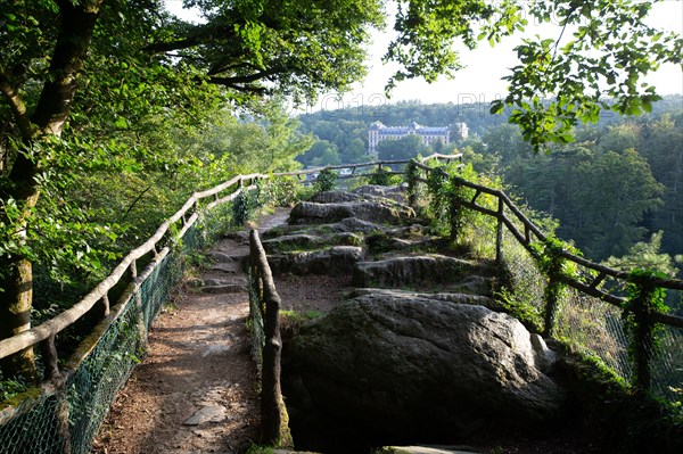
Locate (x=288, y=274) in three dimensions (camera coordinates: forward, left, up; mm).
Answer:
(8836, 1016, -918)

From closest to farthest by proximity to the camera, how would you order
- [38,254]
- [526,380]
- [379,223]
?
[38,254]
[526,380]
[379,223]

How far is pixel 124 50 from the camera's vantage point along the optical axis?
543 cm

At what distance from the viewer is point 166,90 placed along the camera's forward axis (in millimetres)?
7016

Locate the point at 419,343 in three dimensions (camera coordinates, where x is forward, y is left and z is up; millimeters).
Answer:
(5320, -901, -1342)

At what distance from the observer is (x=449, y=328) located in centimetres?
545

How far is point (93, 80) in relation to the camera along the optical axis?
18.8 ft

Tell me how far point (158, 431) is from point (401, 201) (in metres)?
12.2

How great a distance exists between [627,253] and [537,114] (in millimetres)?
51339

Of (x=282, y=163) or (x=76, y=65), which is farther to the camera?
(x=282, y=163)

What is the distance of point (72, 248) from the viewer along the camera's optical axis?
4262mm

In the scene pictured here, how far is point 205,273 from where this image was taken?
902 centimetres

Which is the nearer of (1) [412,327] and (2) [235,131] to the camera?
(1) [412,327]

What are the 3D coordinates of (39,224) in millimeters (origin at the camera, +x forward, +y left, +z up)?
(3818, 2507, 19)

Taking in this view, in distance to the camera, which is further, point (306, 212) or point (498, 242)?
point (306, 212)

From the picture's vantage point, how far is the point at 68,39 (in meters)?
4.62

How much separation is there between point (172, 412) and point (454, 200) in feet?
23.8

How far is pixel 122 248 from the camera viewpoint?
297 inches

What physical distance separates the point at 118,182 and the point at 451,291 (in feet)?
24.7

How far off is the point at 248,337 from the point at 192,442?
2.21m

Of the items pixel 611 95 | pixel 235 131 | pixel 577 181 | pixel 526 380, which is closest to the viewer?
pixel 611 95

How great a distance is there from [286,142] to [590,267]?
144 ft

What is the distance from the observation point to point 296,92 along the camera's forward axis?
54.6 ft
